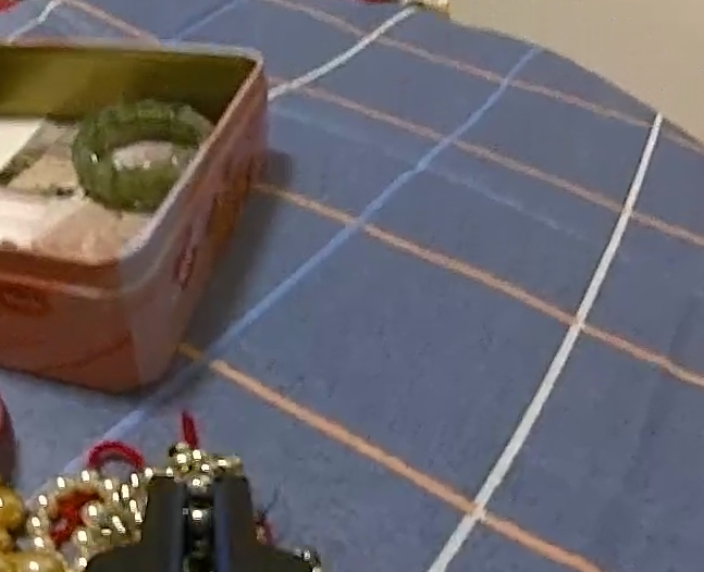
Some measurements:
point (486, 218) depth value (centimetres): 27
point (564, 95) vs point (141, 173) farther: point (564, 95)
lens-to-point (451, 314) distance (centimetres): 23
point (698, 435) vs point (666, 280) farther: point (666, 280)
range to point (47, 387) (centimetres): 18
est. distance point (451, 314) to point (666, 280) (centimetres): 10
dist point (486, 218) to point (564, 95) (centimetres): 15
